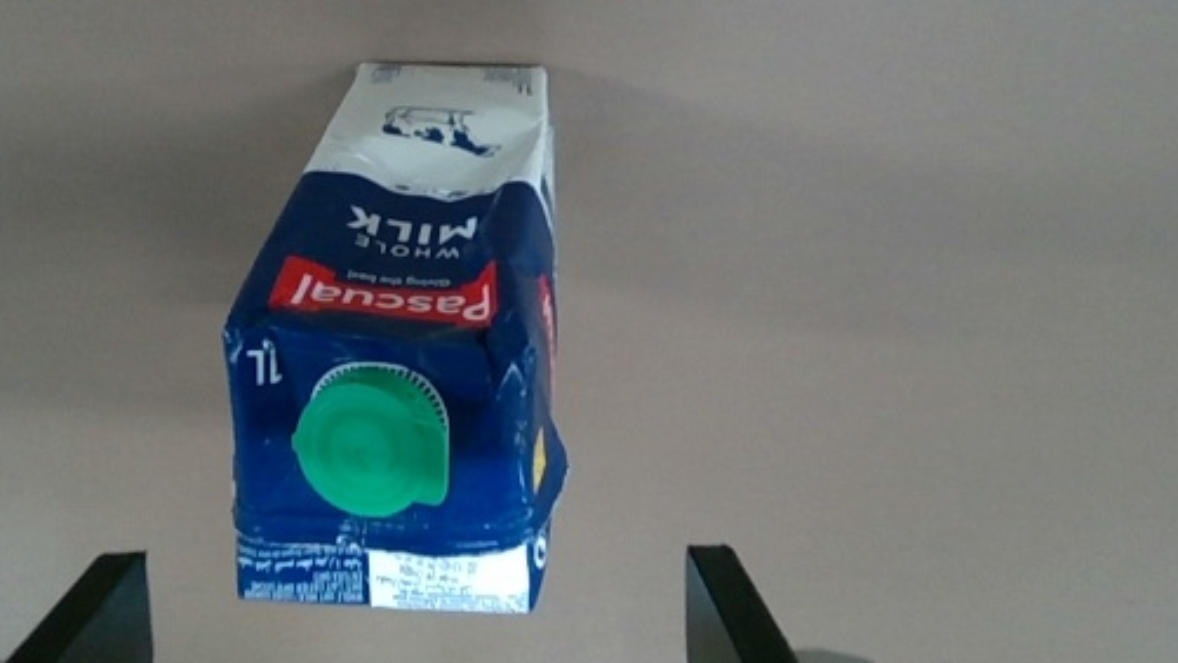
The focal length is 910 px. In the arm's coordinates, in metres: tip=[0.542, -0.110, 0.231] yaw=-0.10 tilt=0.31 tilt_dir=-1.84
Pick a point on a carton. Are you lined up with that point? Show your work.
Carton: pixel (403, 400)
Spot straight below the gripper: (433, 452)
Error right in the image ~ -0.006 m
Error up in the image ~ 0.012 m
Image right, in the arm's axes = (cos(yaw), sin(yaw)) = (cos(-0.10), sin(-0.10)) = (0.995, -0.100)
Image up, in the arm's axes = (-sin(yaw), cos(yaw)) = (0.100, 0.995)
Move = error right * image right + error up * image up = -0.006 * (0.995, -0.100) + 0.012 * (0.100, 0.995) = (-0.005, 0.013) m
Goal = tip + move = (0.542, -0.110) + (-0.005, 0.013) = (0.537, -0.097) m
Distance to move = sqrt((-0.005)**2 + 0.013**2) = 0.014 m
Lined up (within 0.02 m)? 0.014 < 0.02, so yes
